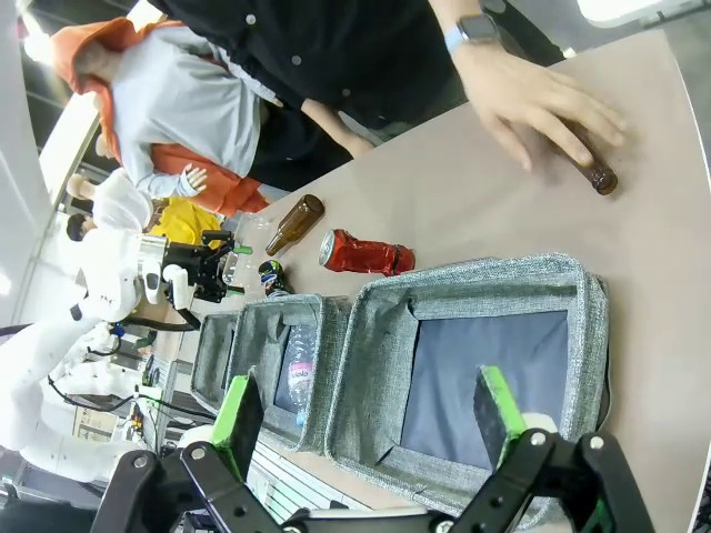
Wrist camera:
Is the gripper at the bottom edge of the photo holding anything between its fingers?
No, its green-tipped fingers are open with nothing held between them.
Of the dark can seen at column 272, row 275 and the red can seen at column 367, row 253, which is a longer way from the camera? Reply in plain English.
Of the two, the dark can seen at column 272, row 275 and the red can seen at column 367, row 253, the farther is the dark can.
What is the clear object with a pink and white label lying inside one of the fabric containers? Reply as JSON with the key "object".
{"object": "plastic bottle"}
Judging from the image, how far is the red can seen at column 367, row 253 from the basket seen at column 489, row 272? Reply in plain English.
A string stretched from the red can seen at column 367, row 253 to the basket seen at column 489, row 272 would measure 20.1 centimetres.
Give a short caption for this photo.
Robot sorting station with fabric bins
